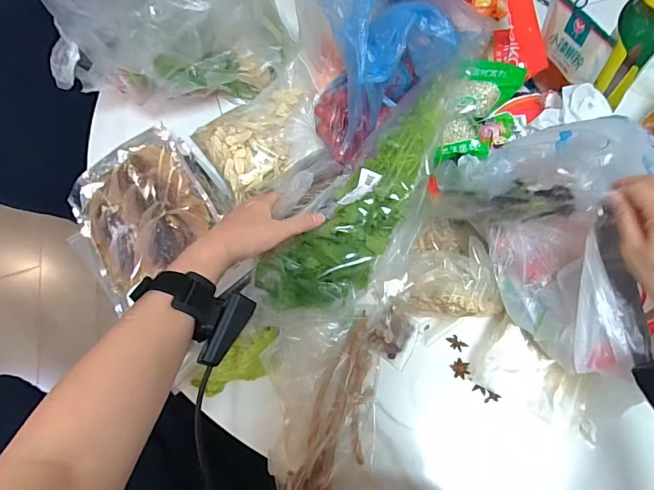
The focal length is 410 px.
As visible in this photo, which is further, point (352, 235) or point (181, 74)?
point (181, 74)

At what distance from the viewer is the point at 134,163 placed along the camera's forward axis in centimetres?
64.1

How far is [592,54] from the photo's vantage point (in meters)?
0.516

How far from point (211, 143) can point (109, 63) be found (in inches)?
6.72

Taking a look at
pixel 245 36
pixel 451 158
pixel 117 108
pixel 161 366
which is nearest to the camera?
pixel 161 366

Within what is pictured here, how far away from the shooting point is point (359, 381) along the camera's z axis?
0.528m

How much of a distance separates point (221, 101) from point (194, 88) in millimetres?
123

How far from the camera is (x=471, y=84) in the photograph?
1.978 feet

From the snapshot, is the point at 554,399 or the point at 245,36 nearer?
the point at 554,399

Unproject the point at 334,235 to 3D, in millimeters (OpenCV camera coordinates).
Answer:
(10, -11, 469)

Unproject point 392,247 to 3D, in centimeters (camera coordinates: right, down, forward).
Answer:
(9.5, 0.4, 58.0)

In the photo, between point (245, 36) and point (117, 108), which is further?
point (117, 108)

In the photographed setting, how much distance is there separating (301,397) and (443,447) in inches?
7.38

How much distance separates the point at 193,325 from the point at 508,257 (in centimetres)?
34.5

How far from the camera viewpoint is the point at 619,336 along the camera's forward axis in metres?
0.338

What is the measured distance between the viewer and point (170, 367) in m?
0.342

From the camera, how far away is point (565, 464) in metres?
0.457

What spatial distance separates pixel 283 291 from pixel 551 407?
0.324m

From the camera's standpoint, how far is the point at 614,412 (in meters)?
0.451

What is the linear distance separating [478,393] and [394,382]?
0.353ft

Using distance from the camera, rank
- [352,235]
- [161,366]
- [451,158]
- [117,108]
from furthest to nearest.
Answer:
[117,108] → [451,158] → [352,235] → [161,366]

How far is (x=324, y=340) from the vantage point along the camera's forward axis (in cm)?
52.8

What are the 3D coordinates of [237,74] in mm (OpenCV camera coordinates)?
(-136, -264, 645)
